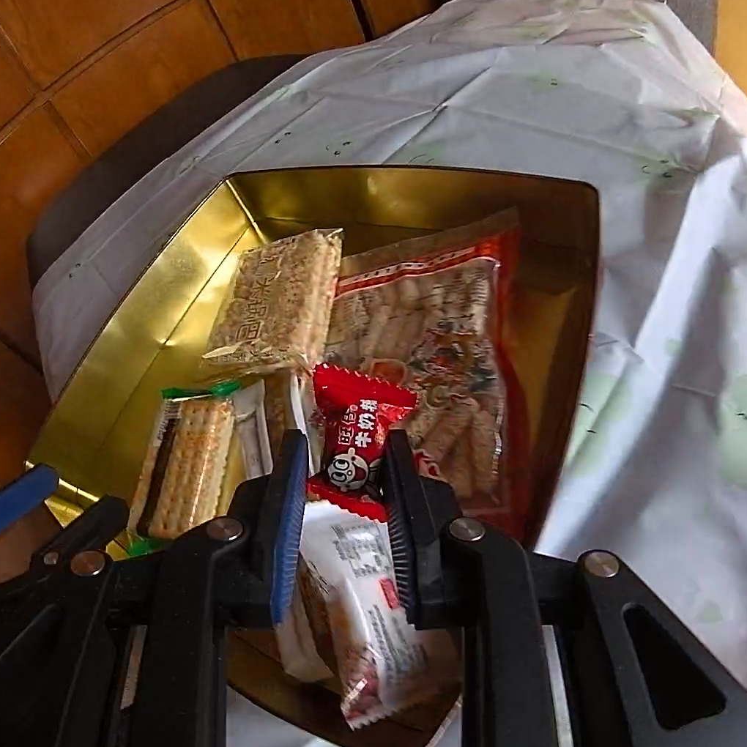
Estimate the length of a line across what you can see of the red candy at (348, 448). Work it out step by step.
True size ≈ 3.5 cm
Endpoints: (335, 503), (367, 376)
Apparent size = √((367 - 335)² + (503 - 376)²) = 131 px
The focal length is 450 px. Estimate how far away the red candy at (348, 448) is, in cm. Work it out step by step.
Depth = focal length · true size / apparent size = 450 · 3.5 / 131 = 12.0 cm
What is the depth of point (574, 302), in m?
0.225
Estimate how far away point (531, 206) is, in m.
0.236
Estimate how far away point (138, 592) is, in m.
0.064
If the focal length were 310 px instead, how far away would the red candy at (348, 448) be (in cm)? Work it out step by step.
Depth = focal length · true size / apparent size = 310 · 3.5 / 131 = 8.3 cm
